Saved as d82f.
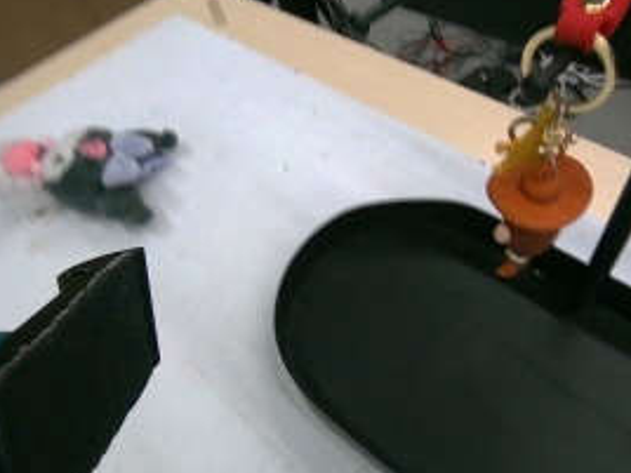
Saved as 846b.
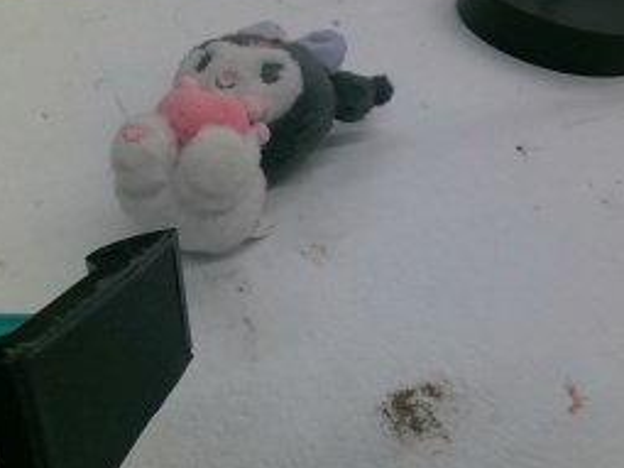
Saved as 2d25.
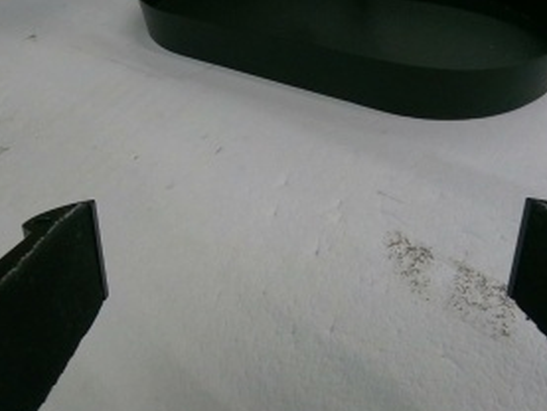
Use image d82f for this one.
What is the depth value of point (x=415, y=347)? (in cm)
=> 29.3 cm.
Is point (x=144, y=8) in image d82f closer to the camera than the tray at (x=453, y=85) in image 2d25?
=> Nope.
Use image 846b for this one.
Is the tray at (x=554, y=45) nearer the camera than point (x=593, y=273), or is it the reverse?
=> Point (x=593, y=273).
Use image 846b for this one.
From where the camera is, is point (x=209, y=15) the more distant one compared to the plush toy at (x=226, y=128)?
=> Yep.
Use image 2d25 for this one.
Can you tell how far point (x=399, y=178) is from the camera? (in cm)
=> 19.8 cm.
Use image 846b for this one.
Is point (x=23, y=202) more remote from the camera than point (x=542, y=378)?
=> Yep.
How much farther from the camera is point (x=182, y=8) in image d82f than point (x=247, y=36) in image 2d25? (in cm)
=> 36.0 cm.
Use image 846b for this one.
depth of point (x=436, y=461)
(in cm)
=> 15.9 cm.
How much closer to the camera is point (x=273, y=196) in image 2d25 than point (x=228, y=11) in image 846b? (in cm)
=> 15.5 cm.
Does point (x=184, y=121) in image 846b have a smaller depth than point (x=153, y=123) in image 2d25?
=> Yep.
